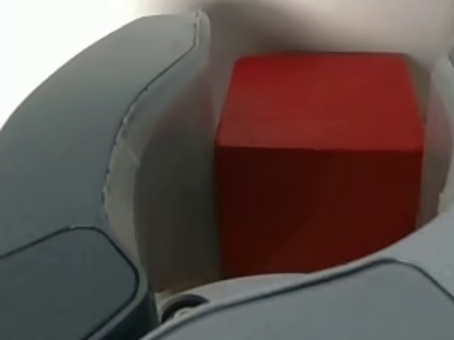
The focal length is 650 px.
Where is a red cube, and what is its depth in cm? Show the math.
Location: (320, 137)
Endpoints: (217, 168), (421, 154)
Apparent size = √((421 − 217)² + (168 − 154)²) = 204 px
True size ≈ 3.7 cm
Depth = focal length × true size ÷ apparent size = 650 × 3.7 ÷ 204 = 11.8 cm
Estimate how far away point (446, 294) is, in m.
0.060
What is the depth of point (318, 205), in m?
0.123
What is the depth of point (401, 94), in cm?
13.5
